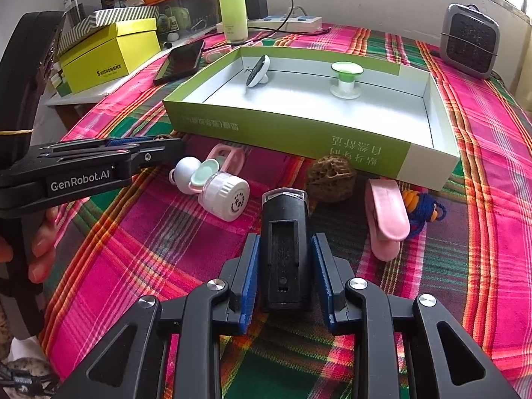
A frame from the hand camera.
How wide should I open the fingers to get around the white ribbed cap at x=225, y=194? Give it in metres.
0.028 metres

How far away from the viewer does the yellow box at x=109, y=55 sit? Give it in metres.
I'd say 0.334 metres.

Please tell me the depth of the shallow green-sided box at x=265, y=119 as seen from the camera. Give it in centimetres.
Its depth is about 15.5 centimetres.

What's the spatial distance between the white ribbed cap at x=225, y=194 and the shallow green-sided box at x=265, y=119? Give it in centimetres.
My estimate is 6.2 centimetres.

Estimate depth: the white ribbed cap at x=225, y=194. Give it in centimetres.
Somewhere near 12.4 centimetres.

